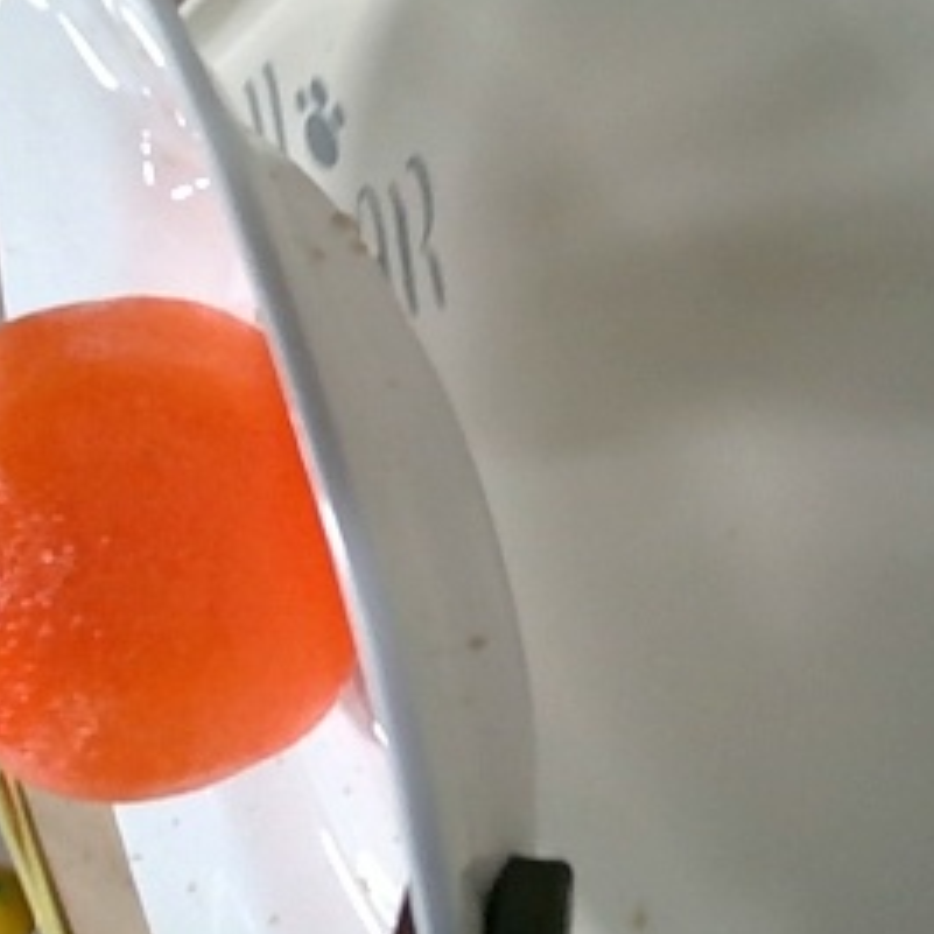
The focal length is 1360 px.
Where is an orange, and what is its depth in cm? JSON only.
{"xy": [138, 603], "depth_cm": 17.1}
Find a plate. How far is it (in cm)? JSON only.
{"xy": [131, 183], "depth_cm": 23.1}
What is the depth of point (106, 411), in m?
0.175
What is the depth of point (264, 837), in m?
0.262
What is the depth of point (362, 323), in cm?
14.5
